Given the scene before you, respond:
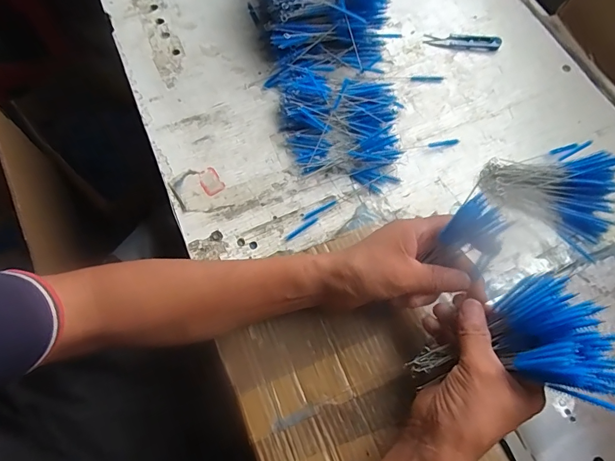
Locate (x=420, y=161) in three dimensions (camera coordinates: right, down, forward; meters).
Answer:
(0.139, -0.085, 0.491)

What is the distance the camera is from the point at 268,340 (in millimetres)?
410

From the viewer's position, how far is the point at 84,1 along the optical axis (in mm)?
1077

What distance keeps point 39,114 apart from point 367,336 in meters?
1.255

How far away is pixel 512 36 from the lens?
1.916ft

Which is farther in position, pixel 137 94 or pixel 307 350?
pixel 137 94

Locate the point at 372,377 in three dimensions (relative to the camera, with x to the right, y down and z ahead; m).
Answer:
(0.064, 0.145, 0.395)

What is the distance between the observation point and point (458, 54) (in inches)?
22.32

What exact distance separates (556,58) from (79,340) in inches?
27.13

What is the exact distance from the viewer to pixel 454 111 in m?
0.527

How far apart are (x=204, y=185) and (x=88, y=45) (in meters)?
1.077

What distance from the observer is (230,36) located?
575mm

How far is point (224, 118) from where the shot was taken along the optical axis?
1.703ft

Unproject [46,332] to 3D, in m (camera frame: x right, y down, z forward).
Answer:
(-0.208, 0.081, 0.314)

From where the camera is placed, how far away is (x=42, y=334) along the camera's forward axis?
0.311 metres

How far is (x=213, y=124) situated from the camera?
51.2 centimetres

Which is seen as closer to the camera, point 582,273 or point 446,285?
point 446,285

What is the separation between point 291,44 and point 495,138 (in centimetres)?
29.0

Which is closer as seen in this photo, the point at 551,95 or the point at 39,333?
the point at 39,333

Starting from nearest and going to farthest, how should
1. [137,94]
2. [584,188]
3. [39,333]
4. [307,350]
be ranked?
[39,333] → [307,350] → [584,188] → [137,94]

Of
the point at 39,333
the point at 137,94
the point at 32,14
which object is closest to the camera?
the point at 39,333

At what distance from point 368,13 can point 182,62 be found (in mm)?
259

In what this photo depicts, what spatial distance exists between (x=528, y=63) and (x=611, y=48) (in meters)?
0.223
